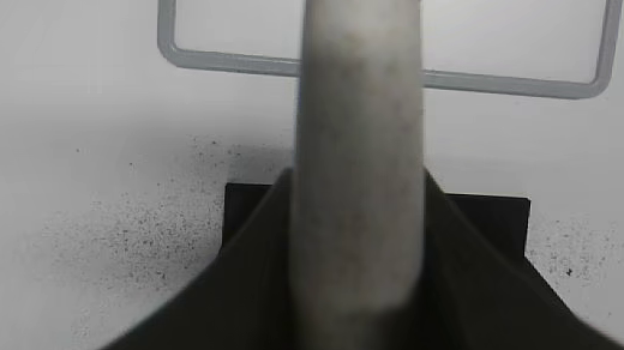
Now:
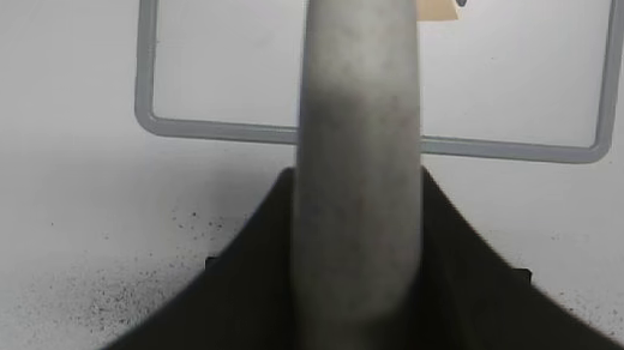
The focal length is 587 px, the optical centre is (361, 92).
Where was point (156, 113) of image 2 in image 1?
[178, 44]
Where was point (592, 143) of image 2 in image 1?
[592, 78]
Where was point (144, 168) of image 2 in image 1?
[166, 98]
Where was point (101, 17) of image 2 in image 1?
out of view
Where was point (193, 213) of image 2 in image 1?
[213, 142]
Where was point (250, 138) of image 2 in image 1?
[267, 70]
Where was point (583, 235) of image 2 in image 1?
[580, 166]
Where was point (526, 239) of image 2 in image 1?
[526, 169]
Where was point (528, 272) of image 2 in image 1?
[527, 201]
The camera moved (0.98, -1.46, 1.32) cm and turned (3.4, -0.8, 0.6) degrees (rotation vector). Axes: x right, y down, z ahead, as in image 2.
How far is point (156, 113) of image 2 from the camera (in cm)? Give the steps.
Same point in image 1: (178, 44)
Lens distortion: small
Corrected for the turn = (178, 44) rotated by (-3.4, 0.8, -0.6) degrees = (187, 81)
Disparity in y = 81 - 113 = -32 px
Pixels from centre = 81 - 92 = -11 px
Depth = (focal length × move down - pixels from centre × move ahead) / disparity = (587 × (-1.46) - (-11) × 1.32) / (-32) = (-857.02 - (-14.52)) / (-32) = -842.5 / (-32) = 26.3 cm
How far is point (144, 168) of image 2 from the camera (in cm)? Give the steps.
Same point in image 1: (166, 98)
Lens distortion: small
Corrected for the turn = (166, 98) rotated by (-3.4, 0.8, -0.6) degrees = (175, 135)
Disparity in y = 135 - 168 = -33 px
Pixels from centre = 135 - 92 = 43 px
Depth = (focal length × move down - pixels from centre × move ahead) / disparity = (587 × (-1.46) - 43 × 1.32) / (-33) = (-857.02 - 56.76) / (-33) = -913.78 / (-33) = 27.7 cm
